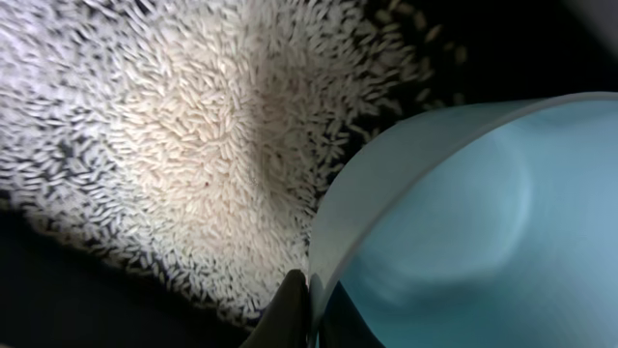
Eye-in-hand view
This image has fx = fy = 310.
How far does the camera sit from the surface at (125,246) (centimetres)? 14.0 centimetres.
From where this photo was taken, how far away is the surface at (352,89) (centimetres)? 12.5 centimetres.
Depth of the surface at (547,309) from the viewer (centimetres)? 13.2 centimetres.
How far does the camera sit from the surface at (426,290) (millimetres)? 144 millimetres.
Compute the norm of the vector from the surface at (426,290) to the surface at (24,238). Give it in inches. 7.1 inches.
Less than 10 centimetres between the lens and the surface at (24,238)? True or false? False.
